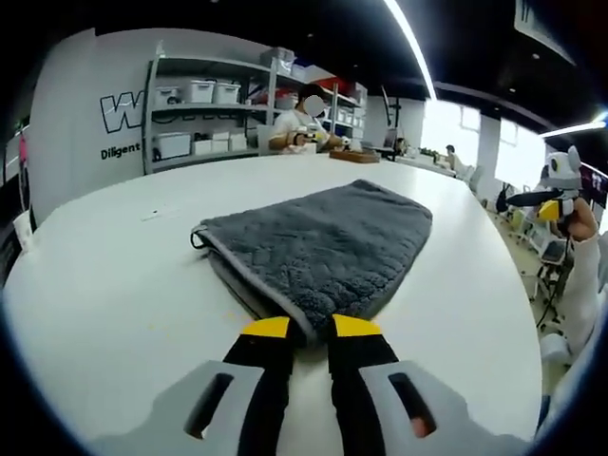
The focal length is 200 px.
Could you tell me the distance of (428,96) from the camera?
162.71 inches

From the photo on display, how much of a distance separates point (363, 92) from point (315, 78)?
165.7 centimetres

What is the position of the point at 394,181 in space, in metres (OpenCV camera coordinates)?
(0.337, -0.177, 0.712)

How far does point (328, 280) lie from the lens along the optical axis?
14.2 cm

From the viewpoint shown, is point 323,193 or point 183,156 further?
point 183,156

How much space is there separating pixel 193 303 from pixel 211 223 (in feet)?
0.317

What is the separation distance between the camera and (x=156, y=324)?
0.367ft

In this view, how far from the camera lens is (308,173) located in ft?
2.242

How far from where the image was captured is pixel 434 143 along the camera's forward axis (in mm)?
4682

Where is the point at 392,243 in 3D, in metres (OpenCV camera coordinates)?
(0.094, 0.018, 0.208)

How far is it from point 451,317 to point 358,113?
17.179ft

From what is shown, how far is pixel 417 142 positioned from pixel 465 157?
1583 mm

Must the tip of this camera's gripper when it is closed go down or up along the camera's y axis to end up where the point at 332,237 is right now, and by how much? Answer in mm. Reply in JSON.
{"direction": "up", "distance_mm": 40}

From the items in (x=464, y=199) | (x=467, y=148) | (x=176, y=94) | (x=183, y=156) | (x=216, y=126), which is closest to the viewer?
(x=464, y=199)

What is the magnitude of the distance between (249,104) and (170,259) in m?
2.721

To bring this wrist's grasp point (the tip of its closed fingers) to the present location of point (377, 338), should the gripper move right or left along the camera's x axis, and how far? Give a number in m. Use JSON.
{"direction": "right", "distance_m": 0.036}

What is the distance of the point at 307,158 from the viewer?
1184 mm

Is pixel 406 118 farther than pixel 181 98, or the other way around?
pixel 406 118

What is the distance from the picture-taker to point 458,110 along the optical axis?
381.8 centimetres

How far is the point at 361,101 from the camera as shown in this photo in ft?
13.469

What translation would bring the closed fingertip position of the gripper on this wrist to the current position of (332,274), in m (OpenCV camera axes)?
(0.022, -0.015, 0.026)

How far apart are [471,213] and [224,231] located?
2.076 ft

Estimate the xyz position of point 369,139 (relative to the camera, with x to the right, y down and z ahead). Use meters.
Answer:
(1.885, -2.710, 5.541)

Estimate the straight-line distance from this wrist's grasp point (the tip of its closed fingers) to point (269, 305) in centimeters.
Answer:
2.6

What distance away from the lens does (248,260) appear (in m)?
0.156

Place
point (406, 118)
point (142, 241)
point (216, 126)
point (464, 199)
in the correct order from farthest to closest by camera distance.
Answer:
point (406, 118)
point (216, 126)
point (464, 199)
point (142, 241)

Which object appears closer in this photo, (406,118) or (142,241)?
(142,241)
